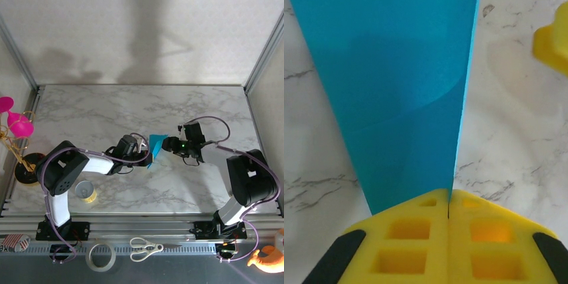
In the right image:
[request] Find the gripper displacement, left-right and up-down in the camera view, that aligns it with the paper at (393,70). [millimeters] Use a full sentence.
[reply] Lining the jaws up with the paper at (393,70) requires a translation of 24 mm left and 37 mm up.
[request] Estimate how much forward motion is left before the fingertips draw even with the paper at (393,70). [millimeters] Use a full sentence.
[reply] In the gripper's forward direction, the gap from the tips to the paper at (393,70) measures 39 mm.
